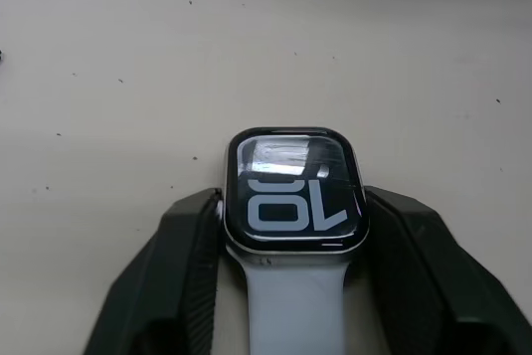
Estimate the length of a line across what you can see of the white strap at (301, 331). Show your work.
Actual span ~ 1.9 cm
Endpoints: (250, 333), (343, 331)
Span in pixels = sqrt((343 - 250)**2 + (333 - 331)**2) = 93 px
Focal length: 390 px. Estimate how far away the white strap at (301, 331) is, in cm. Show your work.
Distance from the camera = focal length * actual span / span in pixels = 390 * 1.9 / 93 = 8.0 cm
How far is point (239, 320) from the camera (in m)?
0.088
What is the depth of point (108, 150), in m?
0.112
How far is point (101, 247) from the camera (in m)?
0.097
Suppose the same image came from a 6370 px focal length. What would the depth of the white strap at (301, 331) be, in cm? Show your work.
Distance from the camera = focal length * actual span / span in pixels = 6370 * 1.9 / 93 = 130.1 cm
